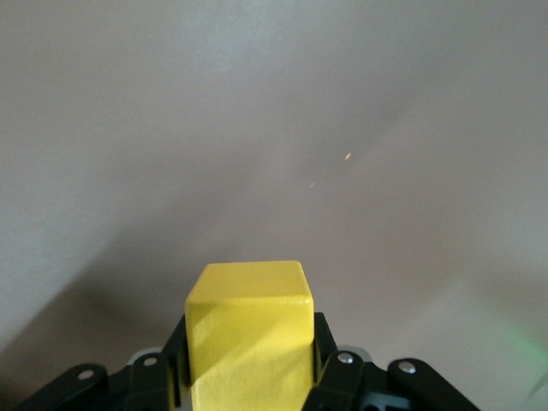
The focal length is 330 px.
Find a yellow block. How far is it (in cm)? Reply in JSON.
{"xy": [248, 310], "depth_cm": 12.4}
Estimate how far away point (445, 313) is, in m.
0.413
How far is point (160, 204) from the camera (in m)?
0.302
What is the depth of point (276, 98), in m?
0.296
